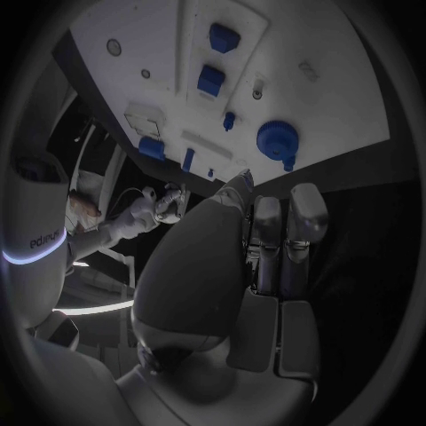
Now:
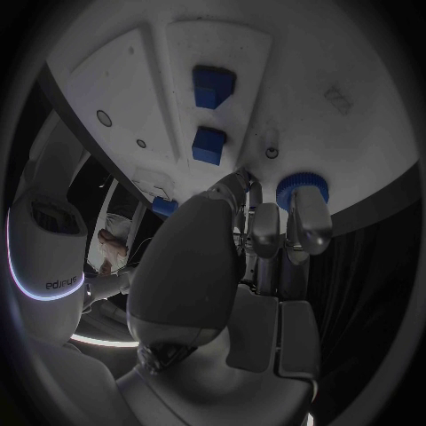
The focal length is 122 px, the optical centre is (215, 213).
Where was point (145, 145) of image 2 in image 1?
[148, 76]
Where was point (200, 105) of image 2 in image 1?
[214, 47]
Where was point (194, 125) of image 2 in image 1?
[201, 63]
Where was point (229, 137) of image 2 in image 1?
[227, 78]
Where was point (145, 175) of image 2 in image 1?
[139, 109]
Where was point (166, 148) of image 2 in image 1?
[169, 80]
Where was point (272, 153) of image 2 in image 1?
[257, 96]
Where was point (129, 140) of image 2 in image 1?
[133, 70]
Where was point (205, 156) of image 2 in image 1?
[207, 87]
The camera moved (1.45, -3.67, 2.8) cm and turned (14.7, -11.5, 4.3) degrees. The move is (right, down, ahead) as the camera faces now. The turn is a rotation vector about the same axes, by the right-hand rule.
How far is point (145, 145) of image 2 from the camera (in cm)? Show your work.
In image 1: (148, 76)
Lens distortion: too large to triangulate
Depth by eye ≈ 11.9 cm
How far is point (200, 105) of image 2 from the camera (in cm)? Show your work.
In image 1: (214, 47)
Lens distortion: too large to triangulate
Depth by eye ≈ 5.2 cm
